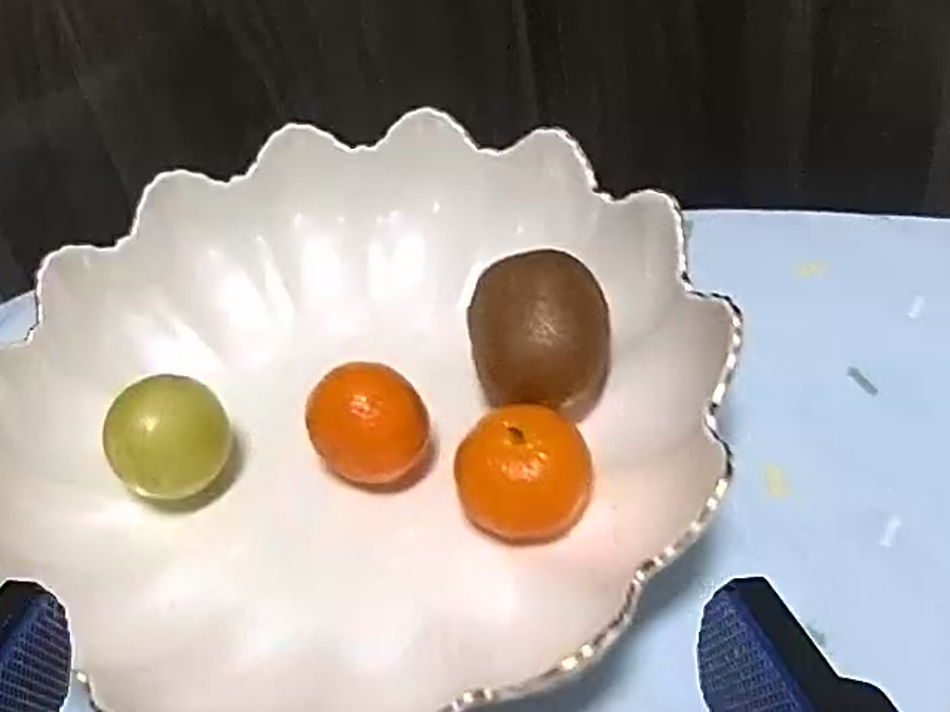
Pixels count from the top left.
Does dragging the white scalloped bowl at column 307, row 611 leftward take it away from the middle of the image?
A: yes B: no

A

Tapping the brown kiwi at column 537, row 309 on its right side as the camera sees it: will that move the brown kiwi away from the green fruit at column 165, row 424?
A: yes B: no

B

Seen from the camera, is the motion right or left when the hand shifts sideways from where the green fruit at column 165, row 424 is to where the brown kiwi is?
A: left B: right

B

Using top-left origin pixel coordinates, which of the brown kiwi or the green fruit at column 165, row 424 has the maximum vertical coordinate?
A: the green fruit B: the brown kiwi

A

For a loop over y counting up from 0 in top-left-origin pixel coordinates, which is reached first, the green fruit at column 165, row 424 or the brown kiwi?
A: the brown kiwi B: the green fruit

A

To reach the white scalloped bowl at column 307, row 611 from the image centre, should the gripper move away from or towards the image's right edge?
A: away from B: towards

A

